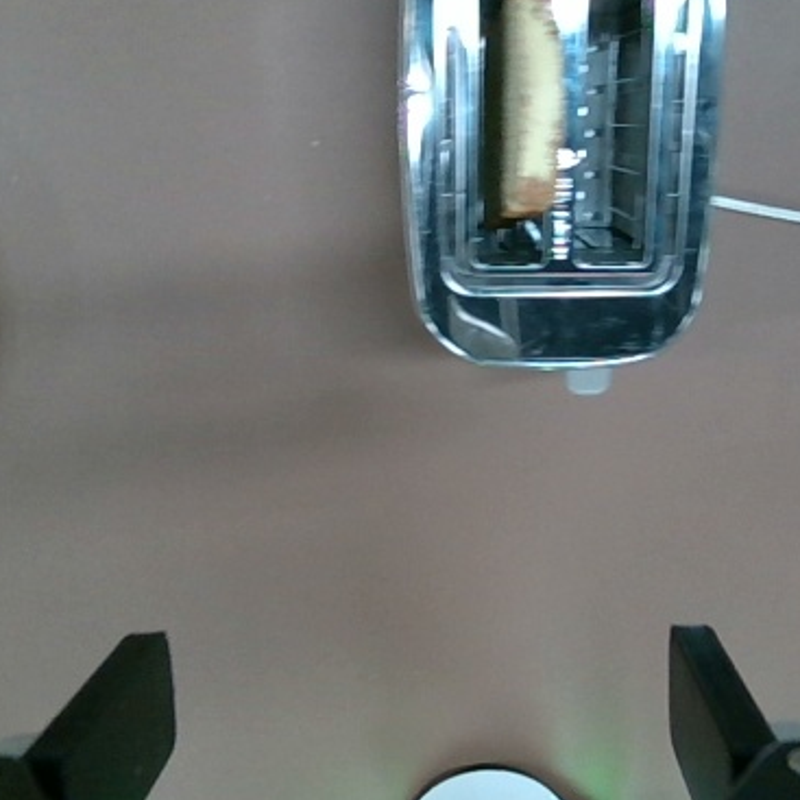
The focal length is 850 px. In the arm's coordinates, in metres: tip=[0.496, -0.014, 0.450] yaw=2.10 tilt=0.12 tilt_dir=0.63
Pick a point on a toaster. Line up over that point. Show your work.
Toaster: pixel (561, 107)
Spot straight below the gripper: (444, 326)
Gap right in the image ≈ 0.059 m
Gap up in the image ≈ 0.108 m
Image right, in the arm's axes = (cos(yaw), sin(yaw)) = (cos(2.10), sin(2.10)) = (-0.505, 0.863)
Image up, in the arm's axes = (-sin(yaw), cos(yaw)) = (-0.863, -0.505)
Move = gap right * image right + gap up * image up = 0.059 * (-0.505, 0.863) + 0.108 * (-0.863, -0.505) = (-0.123, -0.004) m
New position = tip + move = (0.496, -0.014) + (-0.123, -0.004) = (0.373, -0.018) m
Length of the move = sqrt((-0.123)^2 + (-0.004)^2) = 0.123 m
Already lined up (within 0.02 m)? 0.123 >= 0.02, so no
